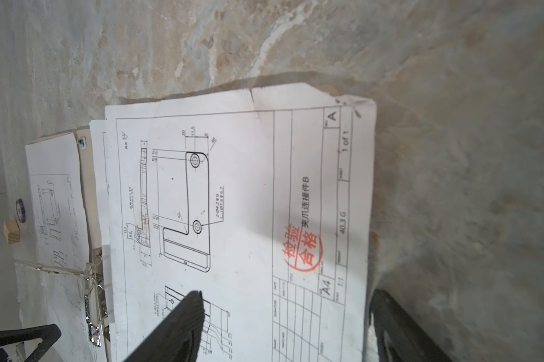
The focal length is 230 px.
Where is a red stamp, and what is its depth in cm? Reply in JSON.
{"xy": [303, 246], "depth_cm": 11.4}
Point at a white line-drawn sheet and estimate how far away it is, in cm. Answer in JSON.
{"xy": [240, 171], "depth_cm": 13.1}
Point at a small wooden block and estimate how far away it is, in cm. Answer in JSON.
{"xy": [15, 236], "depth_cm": 44.3}
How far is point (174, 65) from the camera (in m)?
0.155
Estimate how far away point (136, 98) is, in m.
0.182
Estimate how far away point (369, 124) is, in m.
0.094
